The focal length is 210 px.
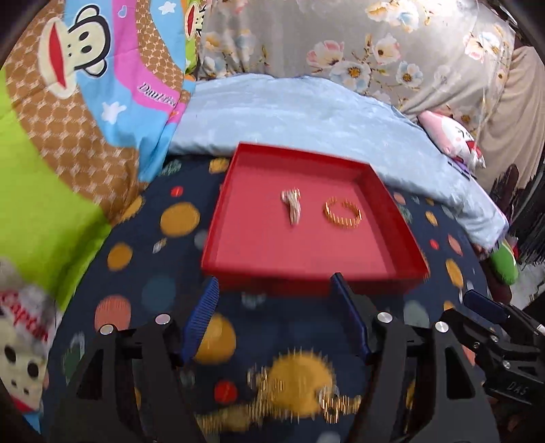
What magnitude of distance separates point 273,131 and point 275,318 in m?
0.36

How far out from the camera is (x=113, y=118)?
27.6 cm

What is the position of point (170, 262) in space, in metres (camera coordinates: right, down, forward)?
(-0.114, 0.046, 0.211)

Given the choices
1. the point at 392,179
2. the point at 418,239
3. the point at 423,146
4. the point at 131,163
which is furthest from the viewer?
the point at 423,146

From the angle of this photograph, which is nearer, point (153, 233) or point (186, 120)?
point (153, 233)

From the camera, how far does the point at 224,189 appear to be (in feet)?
0.81

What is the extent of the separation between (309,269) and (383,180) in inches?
10.87

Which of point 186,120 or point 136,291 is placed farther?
point 186,120

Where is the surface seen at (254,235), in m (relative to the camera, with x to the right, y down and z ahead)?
(-0.022, 0.018, 0.256)

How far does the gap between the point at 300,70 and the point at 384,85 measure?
465 mm

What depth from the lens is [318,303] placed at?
202mm

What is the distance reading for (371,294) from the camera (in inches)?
8.14

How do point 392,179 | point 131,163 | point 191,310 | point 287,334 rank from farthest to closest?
1. point 392,179
2. point 131,163
3. point 287,334
4. point 191,310

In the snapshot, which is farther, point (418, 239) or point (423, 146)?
point (423, 146)

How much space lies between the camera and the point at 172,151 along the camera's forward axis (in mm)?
348

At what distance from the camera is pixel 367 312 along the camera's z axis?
0.258 feet

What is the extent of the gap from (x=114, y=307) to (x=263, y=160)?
31.0cm

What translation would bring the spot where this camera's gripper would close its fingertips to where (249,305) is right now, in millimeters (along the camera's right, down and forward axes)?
(-22, 47, 62)

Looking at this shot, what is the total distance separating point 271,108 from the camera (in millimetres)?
540

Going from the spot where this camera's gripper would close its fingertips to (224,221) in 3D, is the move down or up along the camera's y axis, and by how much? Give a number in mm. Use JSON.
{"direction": "up", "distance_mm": 35}

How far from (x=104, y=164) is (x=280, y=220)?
0.29 metres

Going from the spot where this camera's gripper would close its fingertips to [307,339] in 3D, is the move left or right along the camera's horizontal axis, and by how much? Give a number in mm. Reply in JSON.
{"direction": "right", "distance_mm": 33}

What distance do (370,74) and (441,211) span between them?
864 mm

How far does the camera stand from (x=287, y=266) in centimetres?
23.1

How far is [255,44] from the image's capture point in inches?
29.91

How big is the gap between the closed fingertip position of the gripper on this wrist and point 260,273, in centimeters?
3.9

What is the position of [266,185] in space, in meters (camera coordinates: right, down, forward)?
(-0.010, -0.058, 0.331)
